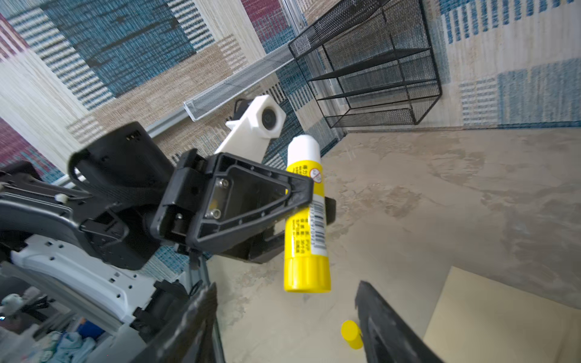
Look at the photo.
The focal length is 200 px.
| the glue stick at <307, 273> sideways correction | Right 0.011m |
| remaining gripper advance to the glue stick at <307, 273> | 0.010m |
